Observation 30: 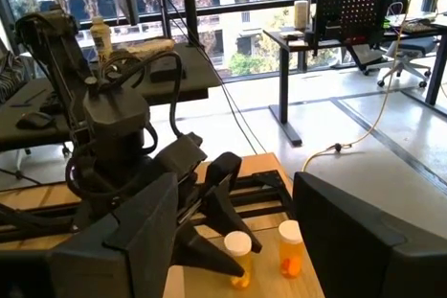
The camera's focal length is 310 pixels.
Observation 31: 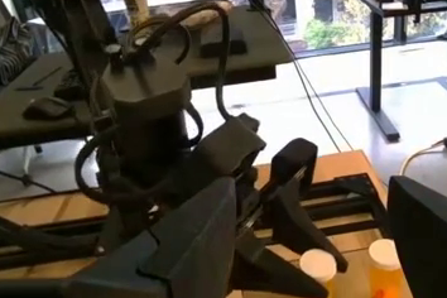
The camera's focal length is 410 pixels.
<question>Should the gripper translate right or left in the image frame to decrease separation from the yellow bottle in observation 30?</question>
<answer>right</answer>
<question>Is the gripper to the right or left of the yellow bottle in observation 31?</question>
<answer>left</answer>
